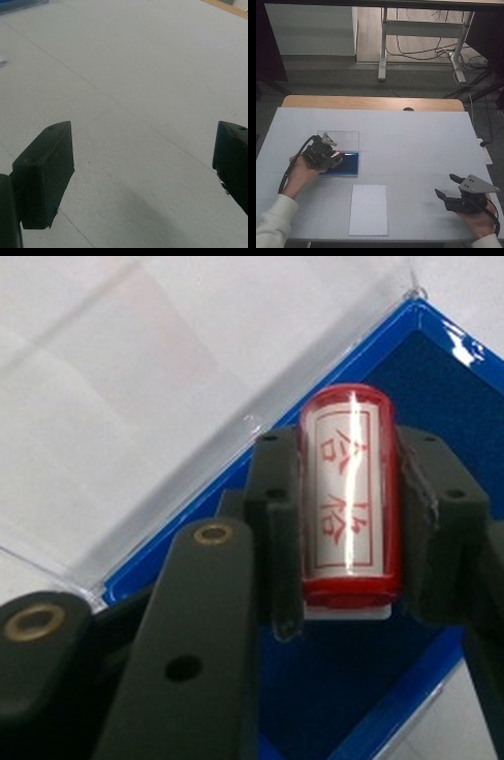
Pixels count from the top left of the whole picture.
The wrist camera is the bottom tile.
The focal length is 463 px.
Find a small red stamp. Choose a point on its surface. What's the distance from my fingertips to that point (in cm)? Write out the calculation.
Where the fingertips would meet: pixel (333, 491), depth: about 10.8 cm
Small red stamp: pixel (350, 499), depth: about 10.0 cm
Ahead = object depth - fingertip depth = 10.0 - 10.8 = -0.8 cm
Right of the fingertips: about 0.3 cm
Down from the fingertips: about 0.2 cm
Distance = sqrt(ahead^2 + right^2 + down^2) = sqrt((-0.8)^2 + 0.3^2 + 0.2^2) = 0.9 cm
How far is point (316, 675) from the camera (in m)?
0.12
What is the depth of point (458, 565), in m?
0.09
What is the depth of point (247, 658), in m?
0.06
